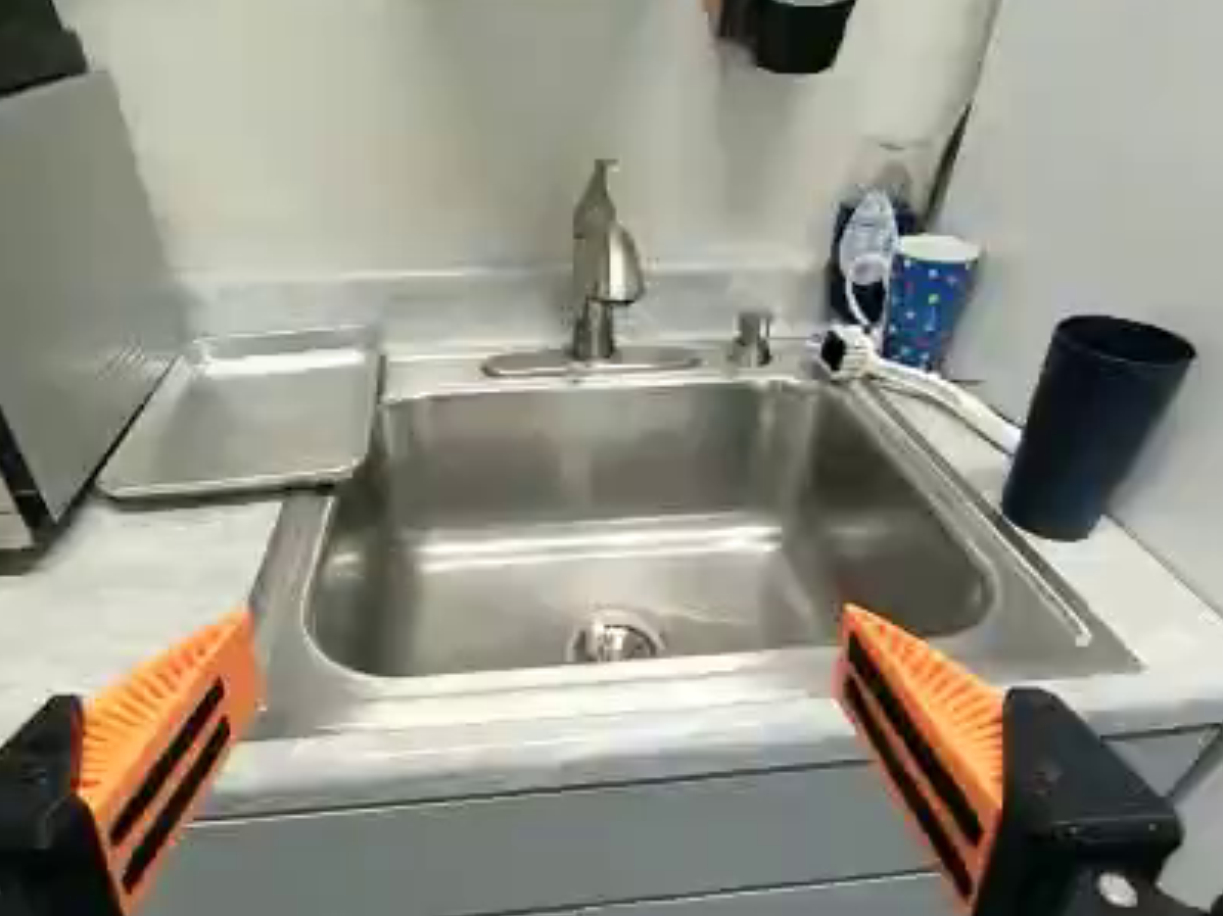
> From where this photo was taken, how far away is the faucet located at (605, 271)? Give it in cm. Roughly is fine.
62 centimetres.
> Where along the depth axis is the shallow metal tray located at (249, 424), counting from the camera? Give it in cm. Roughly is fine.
76 centimetres.
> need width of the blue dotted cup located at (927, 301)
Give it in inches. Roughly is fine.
3 inches.
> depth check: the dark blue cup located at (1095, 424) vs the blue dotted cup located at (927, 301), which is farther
The blue dotted cup.
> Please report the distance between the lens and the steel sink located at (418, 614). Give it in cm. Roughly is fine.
81 centimetres.
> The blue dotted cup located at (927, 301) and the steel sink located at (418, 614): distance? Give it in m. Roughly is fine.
0.65 metres.
